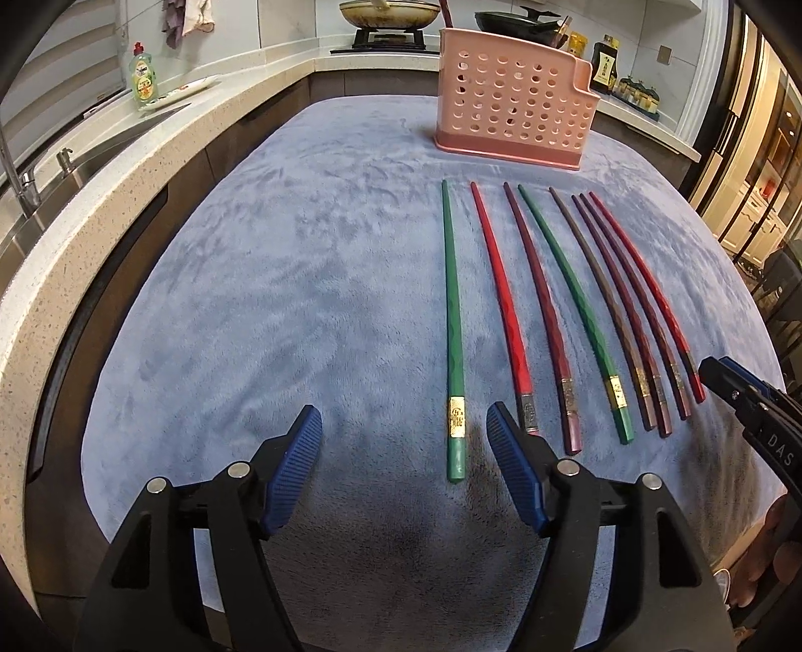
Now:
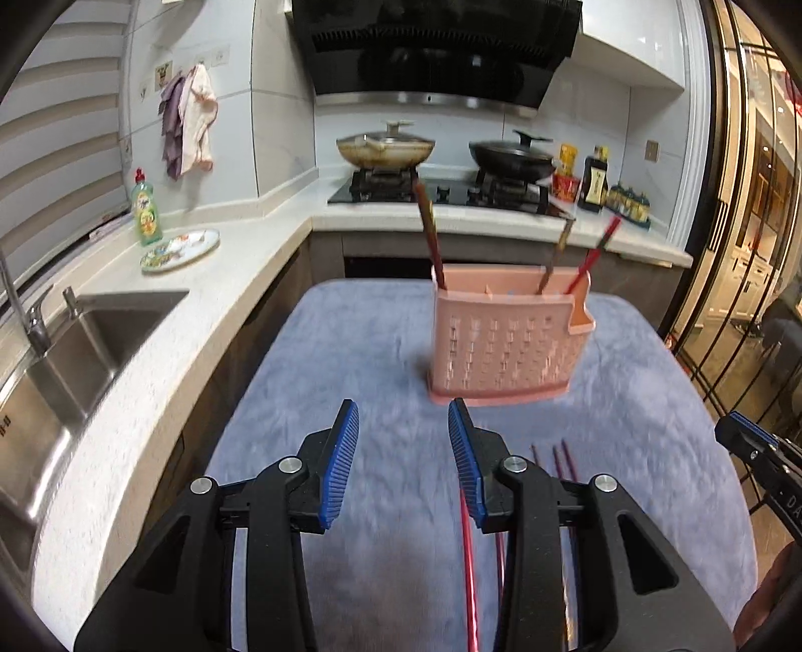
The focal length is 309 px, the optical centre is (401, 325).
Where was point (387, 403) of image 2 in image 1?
[391, 148]
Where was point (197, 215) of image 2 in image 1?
[196, 73]
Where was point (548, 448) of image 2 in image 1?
[567, 195]
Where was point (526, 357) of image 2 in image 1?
[535, 108]
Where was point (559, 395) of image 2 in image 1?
[572, 169]
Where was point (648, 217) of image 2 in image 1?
[657, 111]
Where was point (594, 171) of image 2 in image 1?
[603, 55]
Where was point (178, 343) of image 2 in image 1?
[178, 122]
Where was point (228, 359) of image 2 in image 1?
[226, 148]
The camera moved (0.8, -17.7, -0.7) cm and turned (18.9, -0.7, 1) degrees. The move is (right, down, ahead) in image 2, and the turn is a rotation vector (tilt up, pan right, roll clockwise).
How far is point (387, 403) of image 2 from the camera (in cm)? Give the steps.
In image 1: (391, 148)
Lens distortion: too large to triangulate
Depth ≈ 35.1 cm
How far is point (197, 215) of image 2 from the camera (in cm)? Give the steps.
In image 1: (196, 73)
Lens distortion: too large to triangulate
Depth ≈ 70.2 cm
